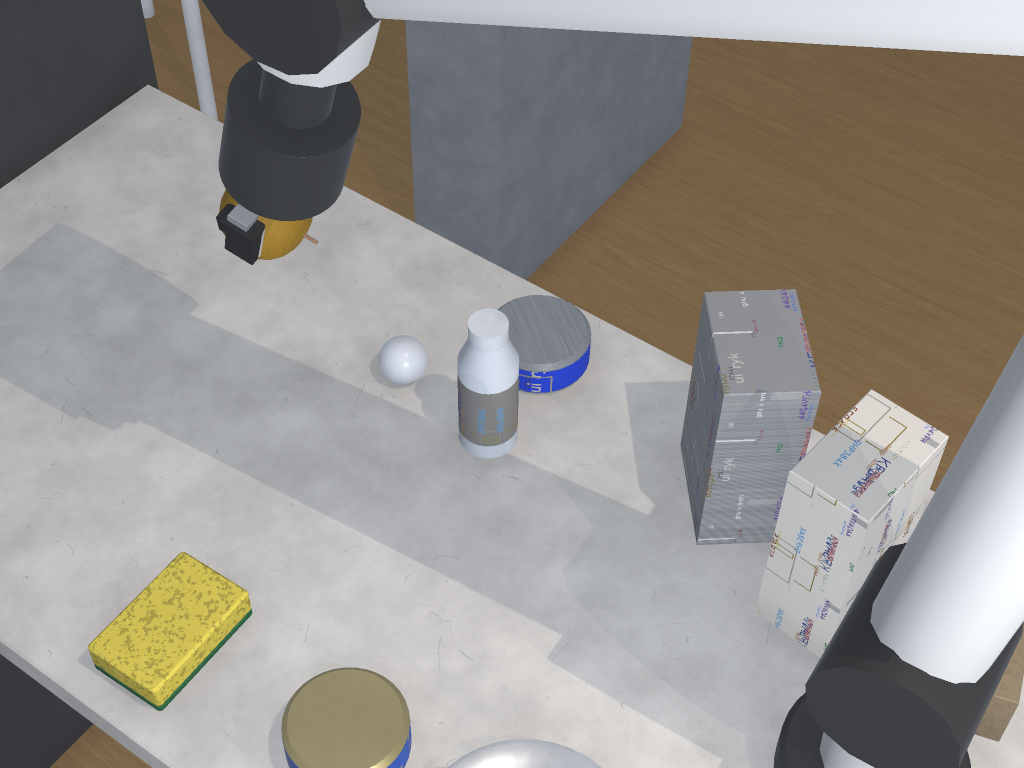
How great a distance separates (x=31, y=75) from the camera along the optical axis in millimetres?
1362

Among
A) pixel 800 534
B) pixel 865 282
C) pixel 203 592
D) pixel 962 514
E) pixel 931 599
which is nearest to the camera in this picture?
pixel 962 514

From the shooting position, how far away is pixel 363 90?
9.294 ft

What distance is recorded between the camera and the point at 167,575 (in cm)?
108.6

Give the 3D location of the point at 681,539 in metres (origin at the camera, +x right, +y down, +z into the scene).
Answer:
(0.128, 0.117, 1.147)

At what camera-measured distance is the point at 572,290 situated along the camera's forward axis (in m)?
2.499

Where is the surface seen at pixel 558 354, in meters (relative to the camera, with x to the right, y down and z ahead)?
(0.037, -0.024, 1.221)

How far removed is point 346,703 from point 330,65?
17.19 inches

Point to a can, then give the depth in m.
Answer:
(548, 342), 1.230 m

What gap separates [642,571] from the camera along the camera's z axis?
112.8 centimetres

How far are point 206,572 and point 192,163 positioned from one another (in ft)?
1.580

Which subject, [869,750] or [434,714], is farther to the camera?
[434,714]

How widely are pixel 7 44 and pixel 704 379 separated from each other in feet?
2.252

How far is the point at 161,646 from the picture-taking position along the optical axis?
1048 millimetres

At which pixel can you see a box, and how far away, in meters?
(846, 515), 0.965 meters

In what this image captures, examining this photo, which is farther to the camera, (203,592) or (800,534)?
(203,592)

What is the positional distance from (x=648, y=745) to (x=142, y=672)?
0.347 m

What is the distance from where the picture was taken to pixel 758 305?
106.6 centimetres

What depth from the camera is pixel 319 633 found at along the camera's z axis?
3.575ft
